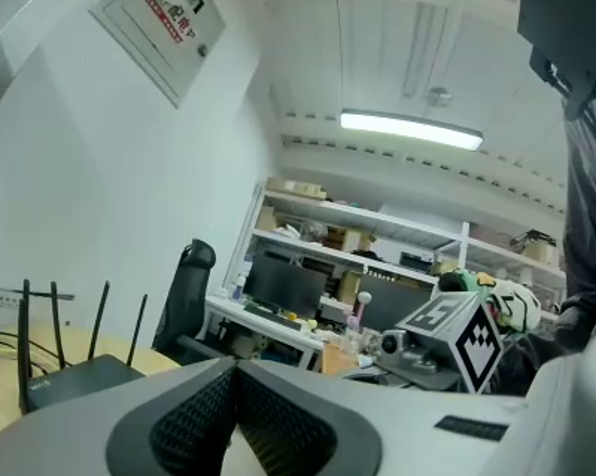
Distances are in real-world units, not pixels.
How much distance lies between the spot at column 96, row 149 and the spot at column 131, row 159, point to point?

14.4 centimeters

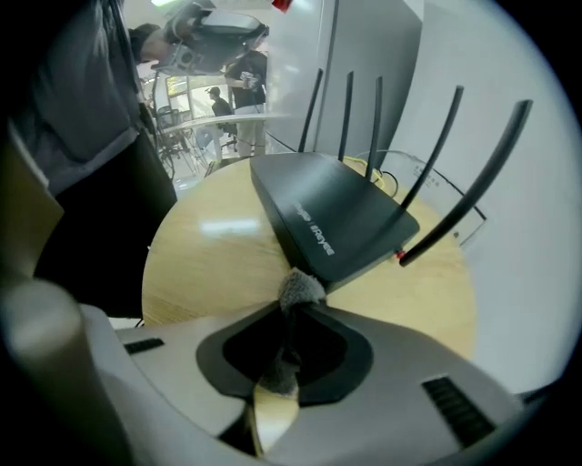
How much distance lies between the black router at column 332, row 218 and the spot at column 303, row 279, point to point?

6.8 centimeters

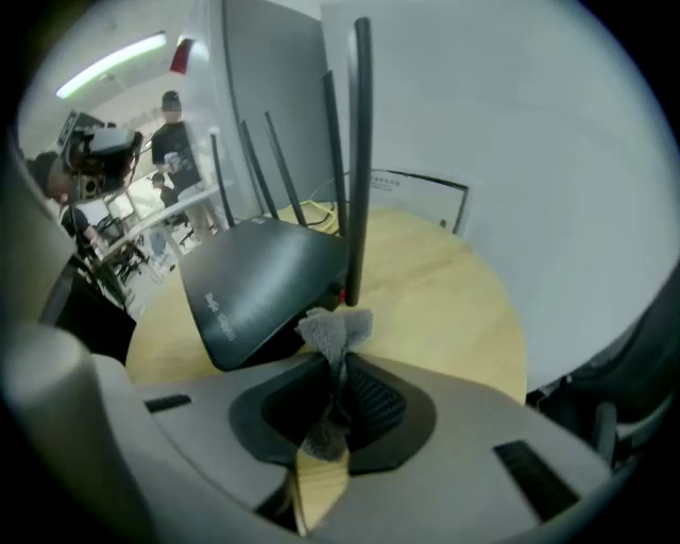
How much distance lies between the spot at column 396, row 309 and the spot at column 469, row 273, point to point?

13.2 centimeters

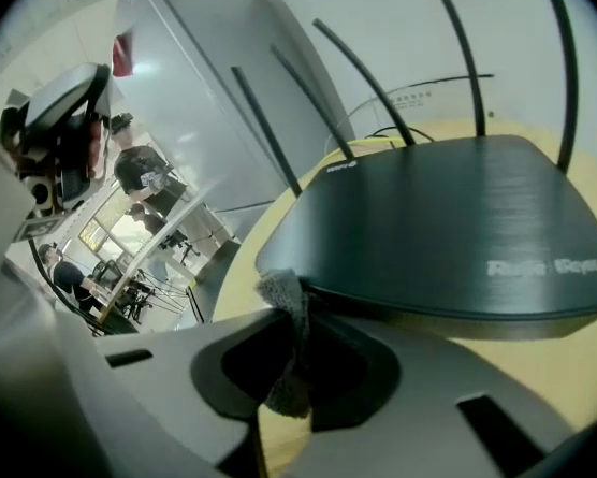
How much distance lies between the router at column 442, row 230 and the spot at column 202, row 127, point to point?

50.7 centimeters

